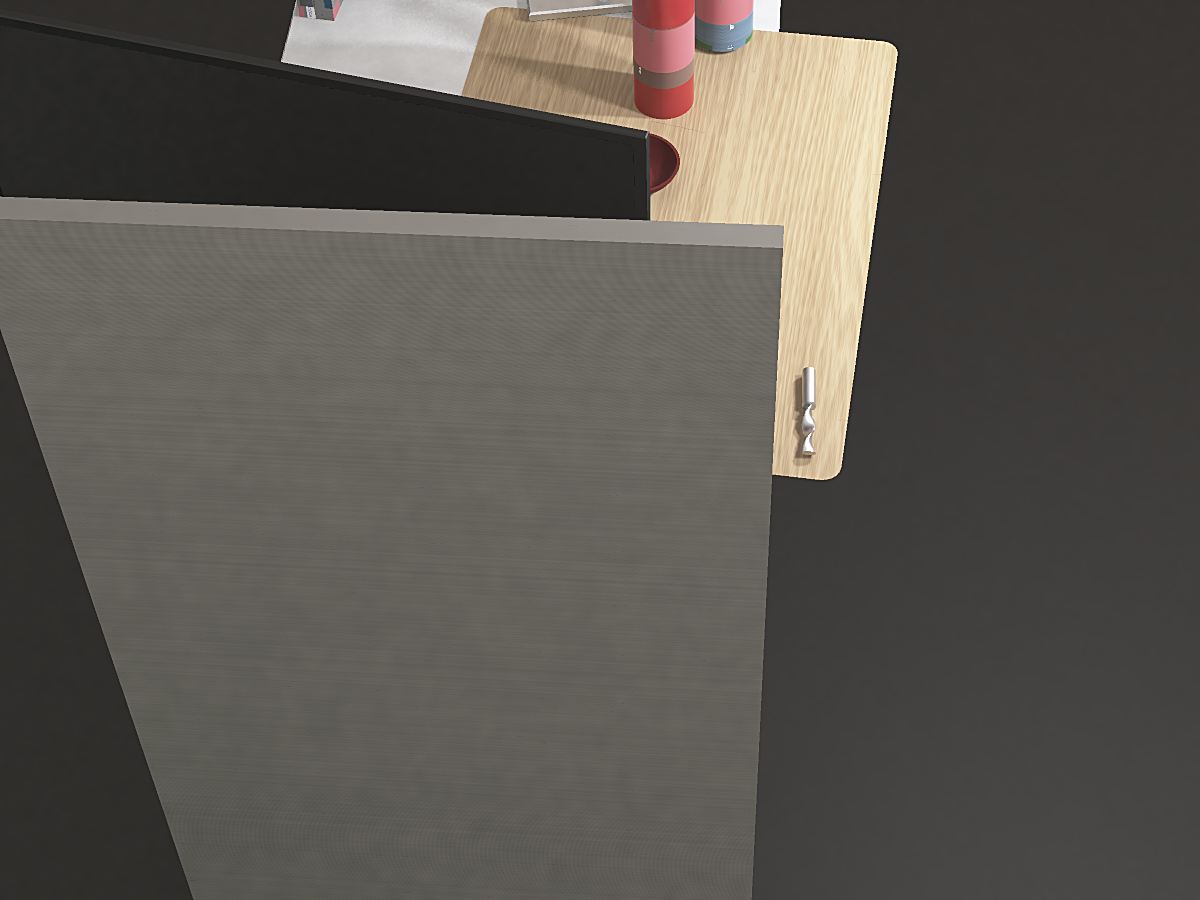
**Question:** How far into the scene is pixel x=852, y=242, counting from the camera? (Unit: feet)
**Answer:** 7

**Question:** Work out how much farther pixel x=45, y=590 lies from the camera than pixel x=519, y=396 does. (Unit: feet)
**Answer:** 4

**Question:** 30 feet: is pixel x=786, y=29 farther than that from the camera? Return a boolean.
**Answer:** False

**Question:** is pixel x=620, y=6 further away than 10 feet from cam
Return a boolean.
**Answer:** False

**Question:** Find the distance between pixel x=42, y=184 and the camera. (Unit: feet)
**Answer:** 6

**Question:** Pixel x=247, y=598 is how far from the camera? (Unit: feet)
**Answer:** 6

